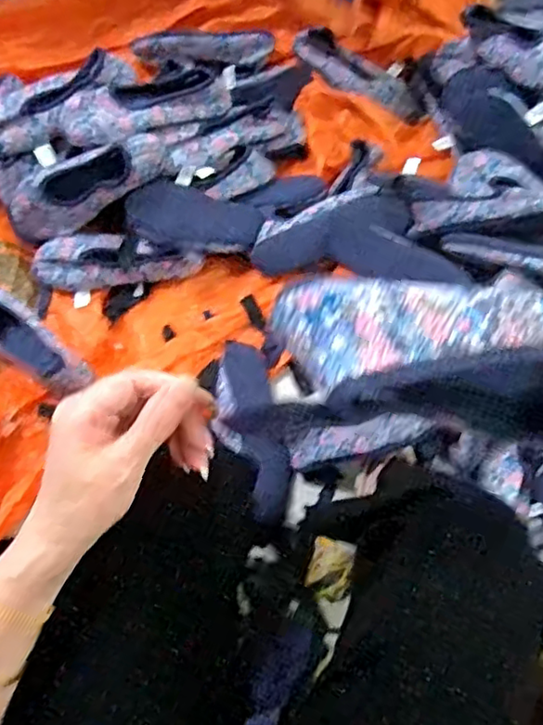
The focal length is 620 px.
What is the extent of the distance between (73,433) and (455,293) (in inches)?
8.21

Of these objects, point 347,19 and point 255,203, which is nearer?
point 255,203

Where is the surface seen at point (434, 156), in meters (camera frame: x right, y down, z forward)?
(0.292, -0.369, 1.124)

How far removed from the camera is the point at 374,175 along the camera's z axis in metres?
1.066

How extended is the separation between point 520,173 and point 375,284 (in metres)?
0.757

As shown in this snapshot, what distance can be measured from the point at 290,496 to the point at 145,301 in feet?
1.242

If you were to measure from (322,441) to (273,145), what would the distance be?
539 millimetres

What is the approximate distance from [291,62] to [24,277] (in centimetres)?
62.6

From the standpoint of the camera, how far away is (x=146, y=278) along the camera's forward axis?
3.200 feet

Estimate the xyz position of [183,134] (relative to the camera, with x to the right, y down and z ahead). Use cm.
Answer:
(-13.6, -35.0, 95.1)

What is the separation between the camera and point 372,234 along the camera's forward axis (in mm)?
911

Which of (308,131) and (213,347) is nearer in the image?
(213,347)

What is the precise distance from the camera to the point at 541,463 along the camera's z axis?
78.6cm

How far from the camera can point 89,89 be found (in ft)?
3.021

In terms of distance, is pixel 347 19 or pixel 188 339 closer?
pixel 188 339

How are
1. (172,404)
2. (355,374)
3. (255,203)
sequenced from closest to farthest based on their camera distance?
(355,374)
(172,404)
(255,203)

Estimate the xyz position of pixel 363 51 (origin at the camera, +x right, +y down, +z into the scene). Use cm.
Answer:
(17.3, -58.9, 118.5)

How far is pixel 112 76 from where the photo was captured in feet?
3.131

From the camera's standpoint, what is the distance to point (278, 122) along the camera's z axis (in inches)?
41.59

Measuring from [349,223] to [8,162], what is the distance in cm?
52.9

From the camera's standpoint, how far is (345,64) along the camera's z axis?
118.1cm

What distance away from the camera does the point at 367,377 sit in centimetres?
29.1

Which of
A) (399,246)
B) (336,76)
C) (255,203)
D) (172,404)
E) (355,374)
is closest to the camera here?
(355,374)
